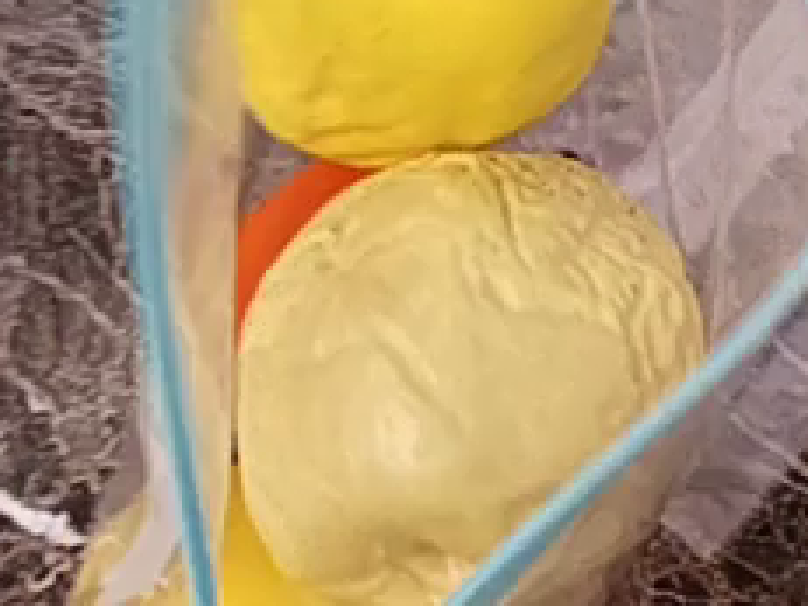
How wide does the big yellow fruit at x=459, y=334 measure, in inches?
2.6 in

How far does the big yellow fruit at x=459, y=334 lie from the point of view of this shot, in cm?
14.7 cm

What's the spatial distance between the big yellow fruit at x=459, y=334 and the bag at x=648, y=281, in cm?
2.9 cm

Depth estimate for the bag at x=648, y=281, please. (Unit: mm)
154 mm

